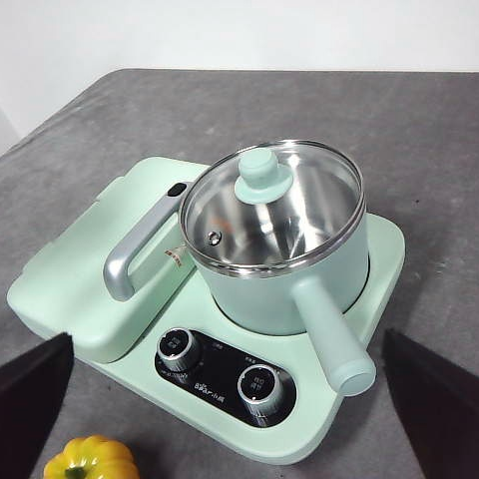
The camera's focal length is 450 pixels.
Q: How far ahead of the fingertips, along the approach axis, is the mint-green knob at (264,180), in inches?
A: The mint-green knob at (264,180) is 9.5 inches ahead.
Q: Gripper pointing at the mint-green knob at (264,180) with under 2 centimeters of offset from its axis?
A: No.
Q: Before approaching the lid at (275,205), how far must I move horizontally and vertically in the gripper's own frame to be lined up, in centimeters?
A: It's 4.0 centimeters to the right and 3.7 centimeters down in the gripper's frame.
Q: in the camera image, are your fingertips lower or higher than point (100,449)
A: The fingertips are higher in the camera image.
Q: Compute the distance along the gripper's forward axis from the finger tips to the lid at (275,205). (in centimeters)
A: Close to 25.4 centimeters.
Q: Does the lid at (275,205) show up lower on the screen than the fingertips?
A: No.
